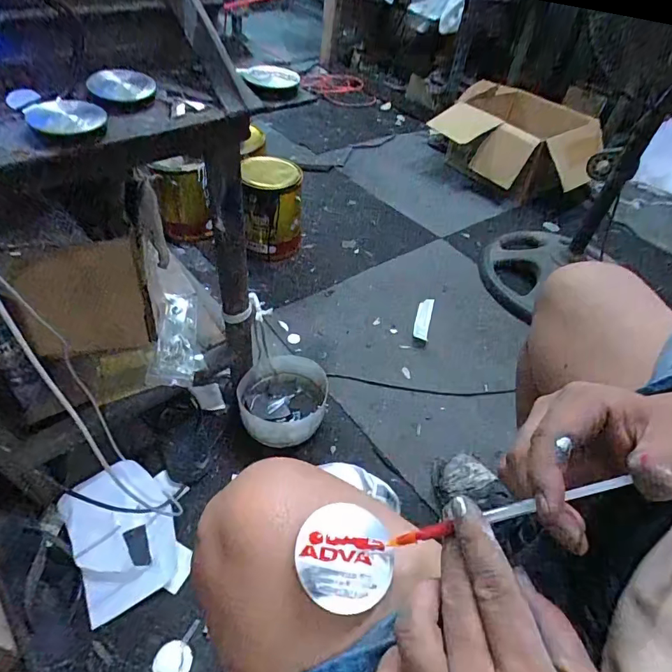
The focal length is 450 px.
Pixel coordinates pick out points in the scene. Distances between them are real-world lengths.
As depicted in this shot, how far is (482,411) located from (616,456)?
0.66 metres

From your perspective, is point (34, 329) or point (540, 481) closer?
point (540, 481)

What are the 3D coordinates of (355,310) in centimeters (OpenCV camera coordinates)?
(4.5, -6.0, 104.4)

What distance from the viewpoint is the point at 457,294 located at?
116.0 cm

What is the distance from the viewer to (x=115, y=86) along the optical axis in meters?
0.39

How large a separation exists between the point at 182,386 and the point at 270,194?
20.06 inches

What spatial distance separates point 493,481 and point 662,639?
50.5cm

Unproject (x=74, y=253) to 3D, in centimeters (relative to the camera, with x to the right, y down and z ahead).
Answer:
(-31.3, -9.9, 53.4)

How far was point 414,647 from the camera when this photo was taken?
0.689 ft

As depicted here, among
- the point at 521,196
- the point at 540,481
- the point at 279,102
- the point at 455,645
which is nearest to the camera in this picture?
the point at 455,645

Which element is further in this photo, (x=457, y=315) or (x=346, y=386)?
(x=457, y=315)

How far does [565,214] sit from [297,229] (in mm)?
1039

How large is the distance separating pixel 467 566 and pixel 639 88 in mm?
2009

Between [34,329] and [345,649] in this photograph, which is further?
[34,329]

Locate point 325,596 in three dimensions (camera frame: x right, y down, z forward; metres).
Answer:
(-0.006, 0.142, 0.244)

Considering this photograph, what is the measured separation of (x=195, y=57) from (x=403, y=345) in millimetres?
721

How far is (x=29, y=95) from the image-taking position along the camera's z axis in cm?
37.5

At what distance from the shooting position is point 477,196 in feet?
4.78

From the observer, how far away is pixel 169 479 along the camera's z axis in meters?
0.72

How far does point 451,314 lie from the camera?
111.7 cm

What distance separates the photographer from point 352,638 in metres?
0.25

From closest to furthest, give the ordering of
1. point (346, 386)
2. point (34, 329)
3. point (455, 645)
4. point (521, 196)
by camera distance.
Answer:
point (455, 645)
point (34, 329)
point (346, 386)
point (521, 196)

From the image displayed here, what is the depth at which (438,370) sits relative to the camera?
3.170 feet
